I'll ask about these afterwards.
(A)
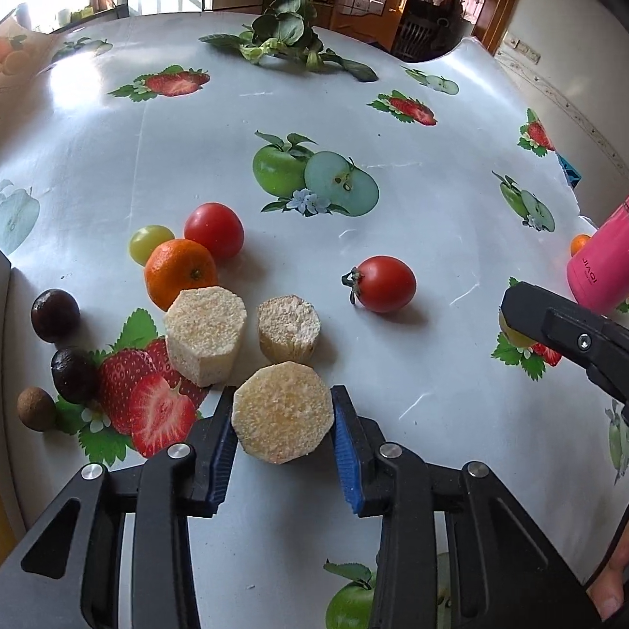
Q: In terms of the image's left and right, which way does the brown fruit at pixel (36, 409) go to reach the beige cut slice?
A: right
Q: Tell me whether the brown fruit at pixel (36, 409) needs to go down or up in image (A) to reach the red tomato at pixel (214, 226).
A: up
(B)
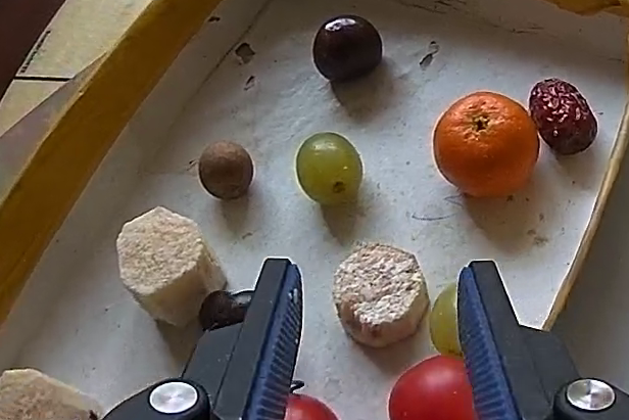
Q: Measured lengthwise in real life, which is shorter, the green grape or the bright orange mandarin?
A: the green grape
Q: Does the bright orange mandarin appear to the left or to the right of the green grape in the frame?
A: right
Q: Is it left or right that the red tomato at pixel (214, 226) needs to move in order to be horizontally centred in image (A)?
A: right
